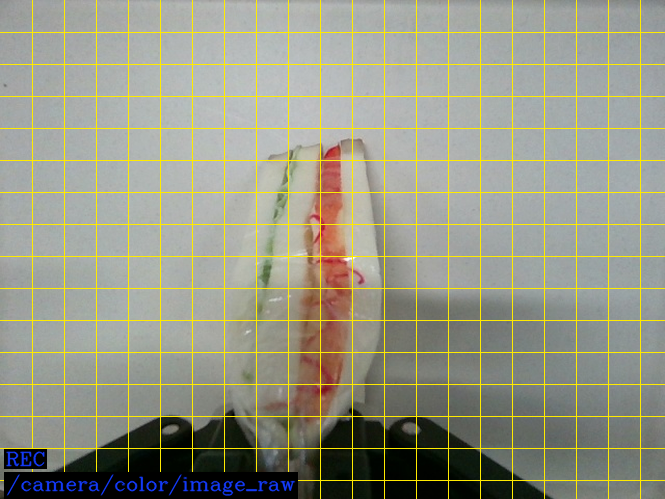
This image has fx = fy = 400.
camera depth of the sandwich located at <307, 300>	5.3 inches
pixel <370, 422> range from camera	4.9 inches
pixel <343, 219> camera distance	6.3 inches
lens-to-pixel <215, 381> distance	8.5 inches
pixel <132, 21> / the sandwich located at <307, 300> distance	6.8 inches
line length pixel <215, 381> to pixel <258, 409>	4.5 inches
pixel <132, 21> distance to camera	7.9 inches
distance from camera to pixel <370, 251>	6.0 inches
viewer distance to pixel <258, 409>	4.4 inches
